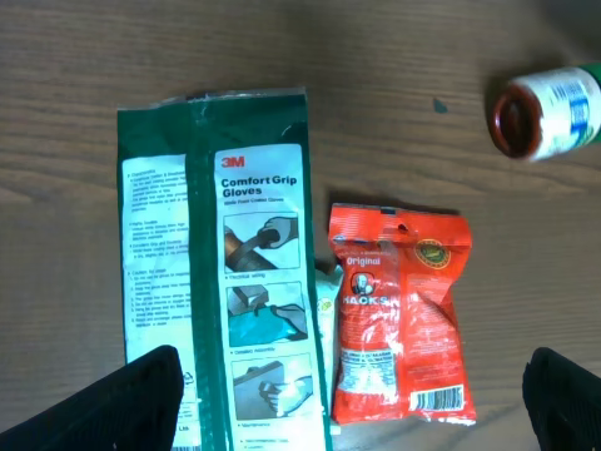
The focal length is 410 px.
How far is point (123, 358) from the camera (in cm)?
28.5
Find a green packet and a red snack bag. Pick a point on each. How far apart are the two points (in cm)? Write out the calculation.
Green packet: pixel (213, 149), depth ≈ 28.2 cm
Red snack bag: pixel (402, 249), depth ≈ 30.1 cm
Difference in the image plane ≈ 15.1 cm
Depth difference = 30.1 - 28.2 = 1.9 cm
Distance = √(difference in the image plane² + depth difference²) = √(15.1² + 1.9²) = 15.2 cm
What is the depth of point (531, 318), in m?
0.352
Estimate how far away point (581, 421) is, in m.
0.073
